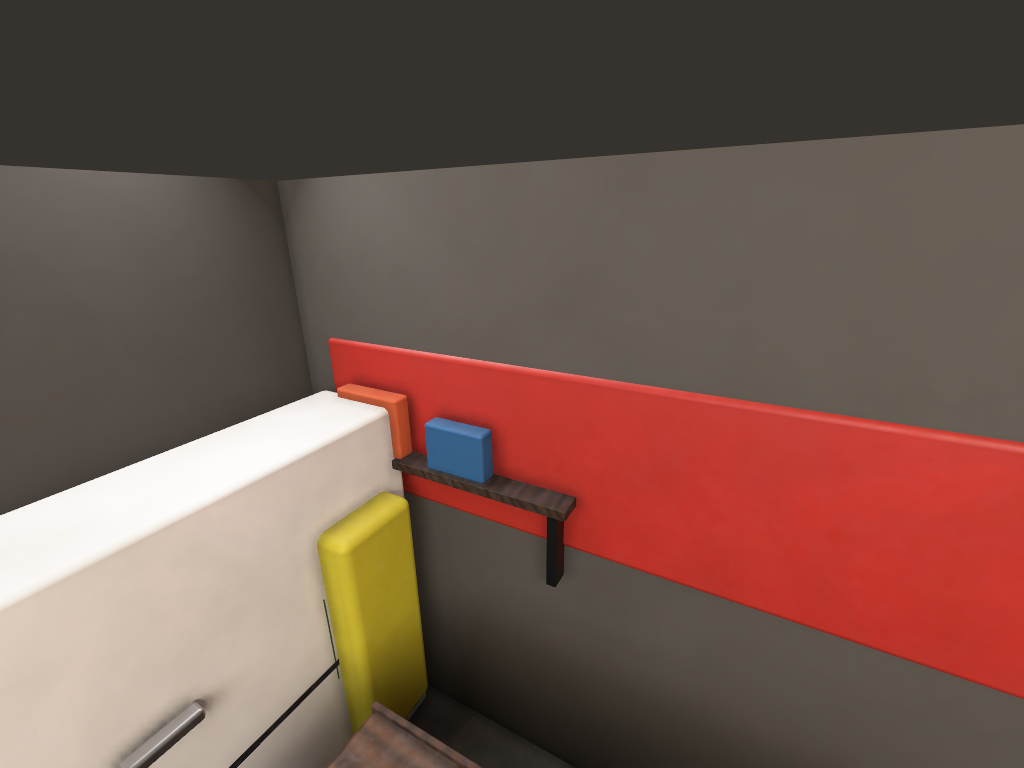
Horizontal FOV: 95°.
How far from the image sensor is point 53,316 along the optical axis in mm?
1050

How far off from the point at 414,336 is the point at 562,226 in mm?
552

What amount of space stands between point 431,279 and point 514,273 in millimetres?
260

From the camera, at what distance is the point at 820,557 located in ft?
3.255

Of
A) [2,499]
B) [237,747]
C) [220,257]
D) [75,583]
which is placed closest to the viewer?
[75,583]

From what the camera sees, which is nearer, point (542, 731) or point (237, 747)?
point (237, 747)

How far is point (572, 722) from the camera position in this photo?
155.0cm

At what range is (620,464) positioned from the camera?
1.158 m

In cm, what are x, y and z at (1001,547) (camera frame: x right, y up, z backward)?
(86.9, -29.0, -83.5)

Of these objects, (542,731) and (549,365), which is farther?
(542,731)

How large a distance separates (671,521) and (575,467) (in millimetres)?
264

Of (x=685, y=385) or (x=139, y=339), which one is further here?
(x=139, y=339)

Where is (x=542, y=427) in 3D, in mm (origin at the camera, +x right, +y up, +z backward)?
(80, -115, -1238)

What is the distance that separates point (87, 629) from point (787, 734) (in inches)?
60.46

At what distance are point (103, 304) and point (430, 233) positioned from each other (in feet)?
2.618

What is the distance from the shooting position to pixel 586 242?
104.1 cm

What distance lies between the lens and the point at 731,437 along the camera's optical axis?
3.302 ft

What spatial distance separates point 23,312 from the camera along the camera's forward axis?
1.007 metres

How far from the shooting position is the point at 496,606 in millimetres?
1559

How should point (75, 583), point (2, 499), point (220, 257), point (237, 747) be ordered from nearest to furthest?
point (75, 583)
point (2, 499)
point (237, 747)
point (220, 257)

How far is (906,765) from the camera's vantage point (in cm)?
104.8

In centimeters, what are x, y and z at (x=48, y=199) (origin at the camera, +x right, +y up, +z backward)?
(-100.0, 39.8, -101.4)

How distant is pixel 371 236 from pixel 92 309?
2.223 feet
